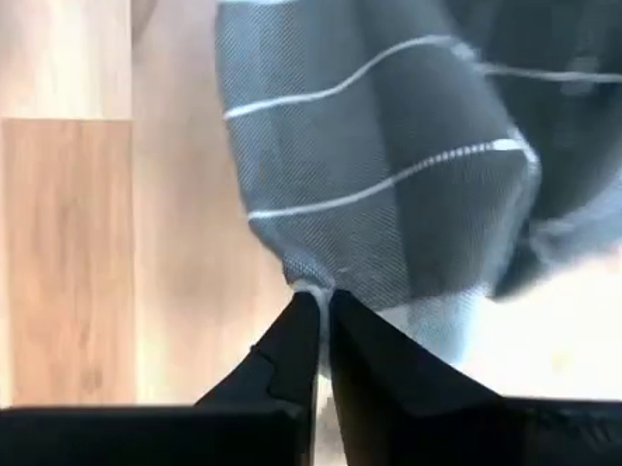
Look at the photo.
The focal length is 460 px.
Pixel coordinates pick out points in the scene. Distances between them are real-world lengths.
Q1. How far is it from the point at column 611, row 80 over to the point at column 179, row 101? Roughly is fine.
A1. That's roughly 0.15 metres.

Q2. From this vantage point, how far off is the point at column 371, row 442? Roughly is fine.
A2. About 0.07 metres from the camera.

Q3. Distance of the point at column 336, row 381 from the lens? Roughly is fine.
A3. Roughly 0.09 metres.

Q4. How far is the point at column 371, row 442 to the point at column 336, row 381? Roughly is fine.
A4. Somewhere around 0.02 metres.

Q5. Find the depth of the point at column 611, row 80. Roughly is fine.
A5. 0.16 metres.

Q6. If I drew a straight line from the point at column 170, row 124 to the point at column 61, row 82, how long would it be? Roughly is fine.
A6. I get 0.04 metres.

Q7. the depth at the point at column 61, row 82? Roughly is fine.
A7. Approximately 0.15 metres.

